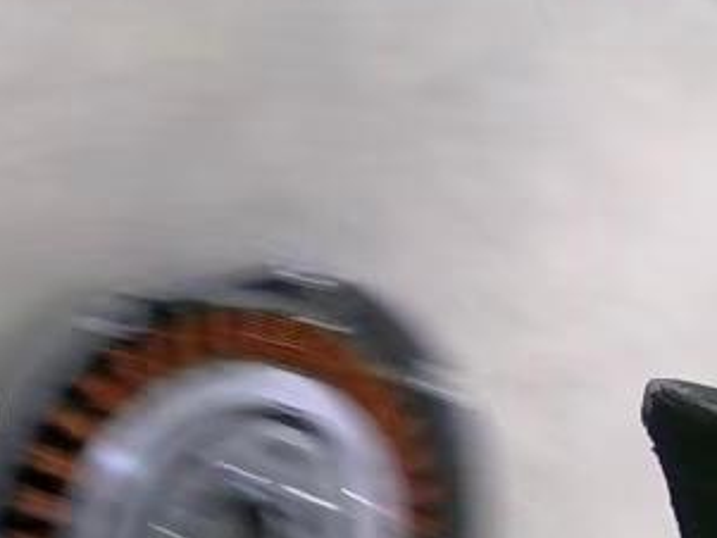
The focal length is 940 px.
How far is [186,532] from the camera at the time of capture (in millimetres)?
144

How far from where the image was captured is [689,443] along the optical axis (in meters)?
0.099

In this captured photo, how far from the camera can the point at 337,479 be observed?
6.19 inches

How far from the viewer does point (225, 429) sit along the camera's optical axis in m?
0.146

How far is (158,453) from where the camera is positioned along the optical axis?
139 mm

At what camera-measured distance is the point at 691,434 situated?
0.099 meters

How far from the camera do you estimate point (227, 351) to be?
14.5 cm

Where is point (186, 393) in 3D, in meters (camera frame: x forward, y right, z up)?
(0.141, -0.026, -0.019)

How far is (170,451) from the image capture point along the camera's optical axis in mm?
141

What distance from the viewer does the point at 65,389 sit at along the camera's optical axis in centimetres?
13.5
